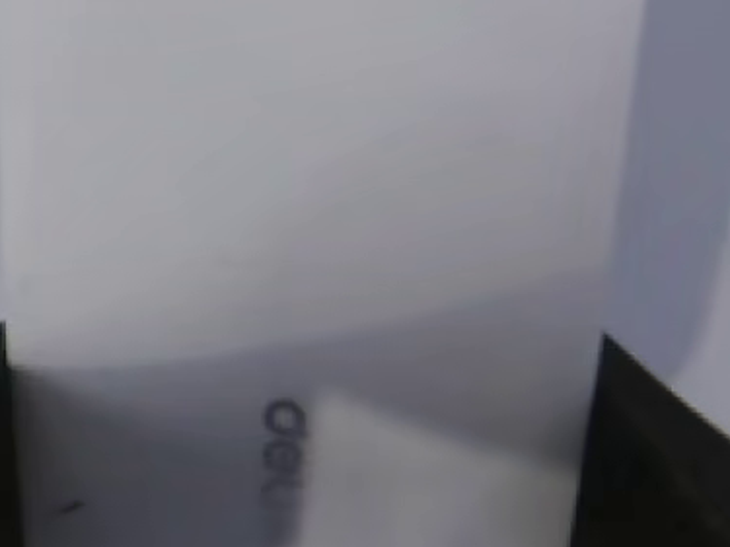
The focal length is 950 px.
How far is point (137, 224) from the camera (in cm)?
9.7
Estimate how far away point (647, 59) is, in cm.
16.7
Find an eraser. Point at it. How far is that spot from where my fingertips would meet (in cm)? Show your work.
Where the fingertips would meet: pixel (287, 374), depth ~ 12.1 cm
Eraser: pixel (312, 133), depth ~ 9.4 cm
Ahead = object depth - fingertip depth = 9.4 - 12.1 = -2.7 cm
Right of the fingertips ~ 0.3 cm
Down from the fingertips ~ -3.0 cm
Total distance = sqrt(ahead**2 + right**2 + down**2) = sqrt((-2.7)**2 + 0.3**2 + (-3.0)**2) = 4.0 cm
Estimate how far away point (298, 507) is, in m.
0.105
